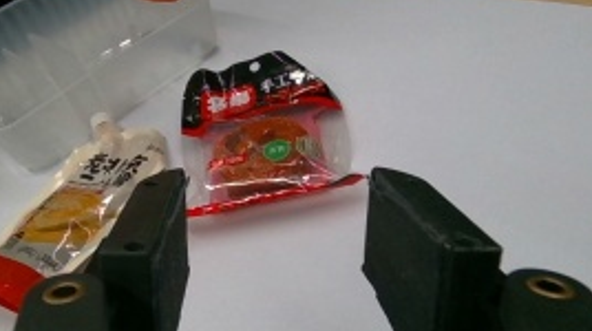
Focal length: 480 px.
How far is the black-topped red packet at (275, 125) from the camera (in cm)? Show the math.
Actual size ≈ 11.2 cm
Endpoints: (185, 145), (340, 112)
Size in the image = √((340 − 185)² + (145 − 112)²) = 158 px
Depth = focal length × actual size ÷ size in the image = 480 × 11.2 ÷ 158 = 34.0 cm
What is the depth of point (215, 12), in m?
0.529
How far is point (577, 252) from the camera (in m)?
0.212
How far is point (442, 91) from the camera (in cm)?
32.1
